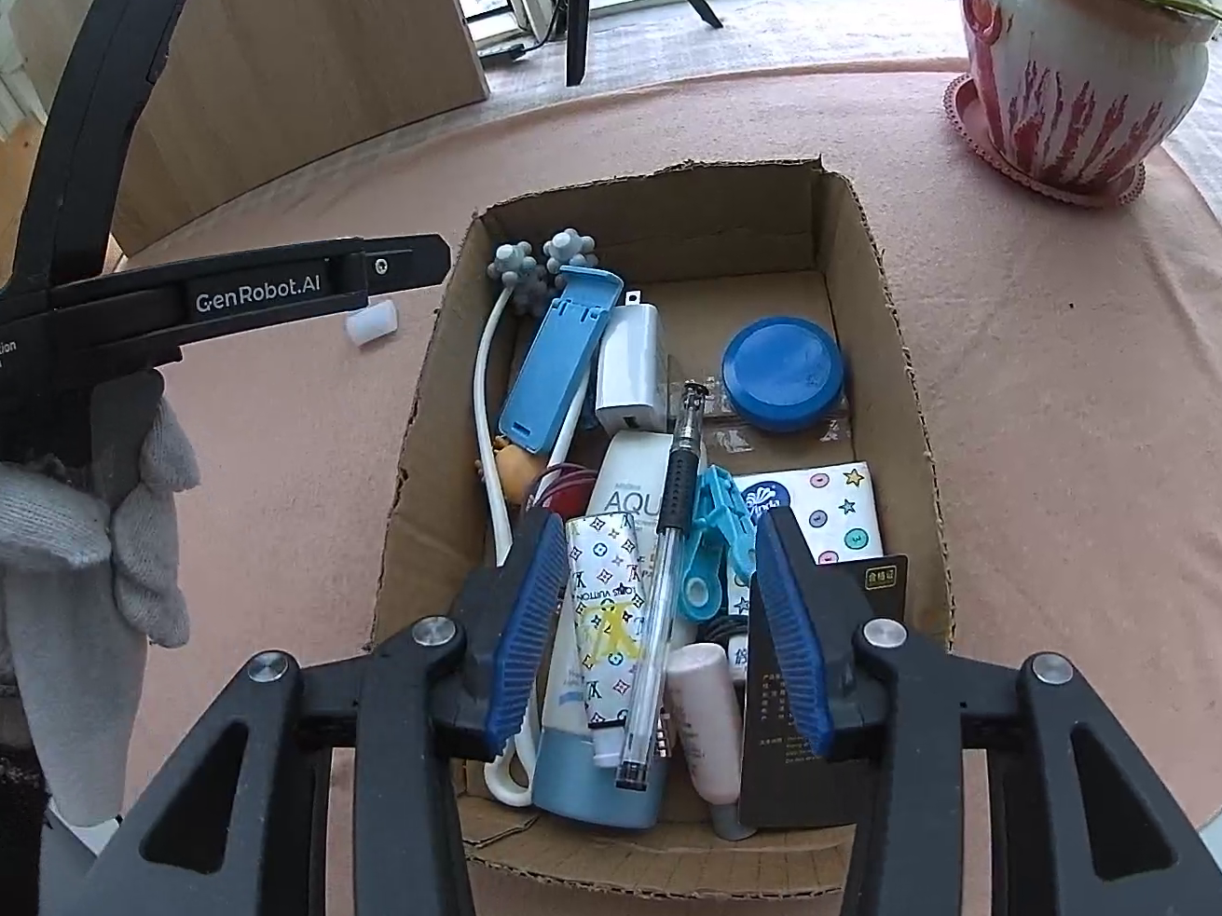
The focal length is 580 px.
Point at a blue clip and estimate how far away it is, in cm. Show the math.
Pixel: (569, 335)
Endpoints: (518, 444), (597, 269)
Apparent size = √((597 − 518)² + (444 − 269)²) = 192 px
Actual size ≈ 7.9 cm
Depth = focal length × actual size / apparent size = 580 × 7.9 / 192 = 23.9 cm
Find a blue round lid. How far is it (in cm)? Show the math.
Pixel: (781, 369)
Endpoints: (729, 394), (839, 350)
Apparent size = √((839 − 729)² + (394 − 350)²) = 118 px
Actual size ≈ 4.9 cm
Depth = focal length × actual size / apparent size = 580 × 4.9 / 118 = 24.1 cm
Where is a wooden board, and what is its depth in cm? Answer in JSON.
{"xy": [320, 28], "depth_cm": 36.6}
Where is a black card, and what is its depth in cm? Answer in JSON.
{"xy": [791, 789], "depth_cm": 14.2}
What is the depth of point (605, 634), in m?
0.160
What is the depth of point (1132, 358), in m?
0.220
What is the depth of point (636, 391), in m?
0.212
